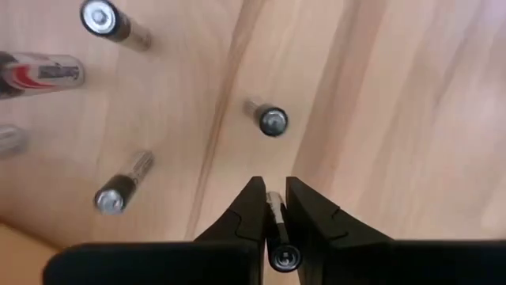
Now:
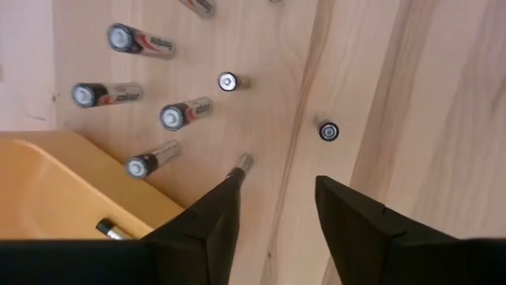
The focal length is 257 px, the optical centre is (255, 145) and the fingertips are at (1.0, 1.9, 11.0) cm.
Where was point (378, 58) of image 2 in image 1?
[329, 30]
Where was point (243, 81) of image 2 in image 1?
[136, 31]
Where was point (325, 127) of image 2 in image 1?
[268, 115]
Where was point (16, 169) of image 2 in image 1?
out of view
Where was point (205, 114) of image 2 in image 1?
[67, 82]
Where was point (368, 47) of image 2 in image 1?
[318, 13]
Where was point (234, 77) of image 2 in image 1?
[114, 12]
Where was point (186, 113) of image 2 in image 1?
[8, 73]
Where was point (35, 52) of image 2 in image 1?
out of view
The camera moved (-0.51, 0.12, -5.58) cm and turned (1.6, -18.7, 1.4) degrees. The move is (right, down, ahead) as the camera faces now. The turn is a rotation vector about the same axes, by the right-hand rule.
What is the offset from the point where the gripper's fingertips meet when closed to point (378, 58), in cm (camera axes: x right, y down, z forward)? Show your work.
Match in image 1: (329, 30)
Lens distortion: small
With the camera's turn undone = (329, 30) rotated by (-1.6, 18.7, -1.4) degrees = (428, 17)
Parallax in x = 428 − 378 = 50 px
Pixels from centre = 428 − 255 = 173 px
Depth = (focal length × move right − pixels from centre × move ahead) / parallax = (257 × (-0.51) − 173 × (-5.58)) / 50 = (-131.07 − (-965.34)) / 50 = 834.27 / 50 = 16.7 cm
Right of the camera = (x − centre x) × depth / focal length = (378 − 255) × 16.7 / 257 = 8.0 cm
Down from the camera = (y − centre y) × depth / focal length = (58 − 145) × 16.7 / 257 = -5.7 cm
Offset = (right, down, depth) − fingertips = (8.0, -5.7, 16.7) − (1.0, 1.9, 11.0) = (7.0, -7.6, 5.7) cm
Between the fingers? no
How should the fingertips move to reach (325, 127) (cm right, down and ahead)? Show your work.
Match in image 1: (268, 115)
Lens distortion: small
With the camera's turn undone = (268, 115) rotated by (-1.6, 18.7, -1.4) degrees = (356, 119)
Parallax in x = 356 − 325 = 31 px
Pixels from centre = 356 − 255 = 101 px
Depth = (focal length × move right − pixels from centre × move ahead) / parallax = (257 × (-0.51) − 101 × (-5.58)) / 31 = (-131.07 − (-563.58)) / 31 = 432.51 / 31 = 14.0 cm
Right of the camera = (x − centre x) × depth / focal length = (325 − 255) × 14.0 / 257 = 3.8 cm
Down from the camera = (y − centre y) × depth / focal length = (127 − 145) × 14.0 / 257 = -1.0 cm
Offset = (right, down, depth) − fingertips = (3.8, -1.0, 14.0) − (1.0, 1.9, 11.0) = (2.8, -2.9, 3.0) cm
Between the fingers? no
